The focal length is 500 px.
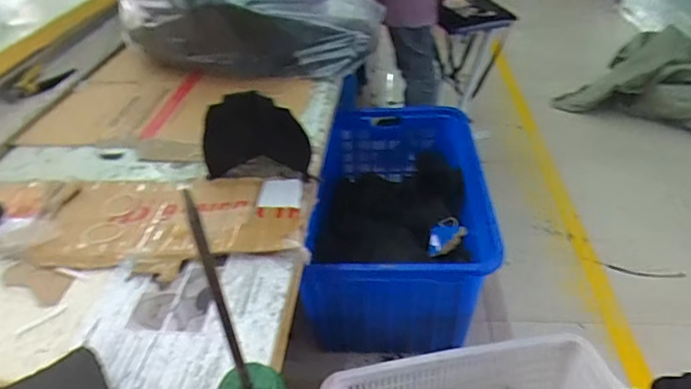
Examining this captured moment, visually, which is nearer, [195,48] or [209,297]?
[209,297]

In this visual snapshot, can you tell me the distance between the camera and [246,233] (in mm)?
618

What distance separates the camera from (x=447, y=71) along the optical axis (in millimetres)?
2338

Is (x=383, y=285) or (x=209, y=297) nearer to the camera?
(x=209, y=297)

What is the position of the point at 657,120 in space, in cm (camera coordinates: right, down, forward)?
(135.7, -32.3, 215.8)

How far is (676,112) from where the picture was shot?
2115 millimetres

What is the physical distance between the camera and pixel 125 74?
42.55 inches

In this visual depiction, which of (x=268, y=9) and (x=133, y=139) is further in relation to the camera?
(x=268, y=9)

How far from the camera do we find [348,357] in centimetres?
136.5

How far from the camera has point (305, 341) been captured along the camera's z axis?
1345 mm

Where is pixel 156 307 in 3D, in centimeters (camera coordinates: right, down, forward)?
(-20.9, 12.5, 54.8)

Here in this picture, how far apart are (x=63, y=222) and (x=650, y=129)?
2236 millimetres

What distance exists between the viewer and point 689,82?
2153mm

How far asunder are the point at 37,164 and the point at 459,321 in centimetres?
95.5

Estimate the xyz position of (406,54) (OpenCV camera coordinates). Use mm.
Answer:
(219, -501, 1772)

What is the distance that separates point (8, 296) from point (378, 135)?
1.298 m

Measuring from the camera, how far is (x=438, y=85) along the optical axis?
6.851 feet

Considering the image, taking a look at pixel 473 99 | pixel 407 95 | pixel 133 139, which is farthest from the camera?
pixel 473 99

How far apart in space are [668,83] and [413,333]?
1696 mm

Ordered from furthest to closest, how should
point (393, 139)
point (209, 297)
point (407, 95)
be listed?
point (407, 95)
point (393, 139)
point (209, 297)

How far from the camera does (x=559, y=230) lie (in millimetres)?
1694

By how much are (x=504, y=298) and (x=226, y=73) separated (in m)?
1.121

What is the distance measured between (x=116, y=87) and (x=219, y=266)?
2.164 feet
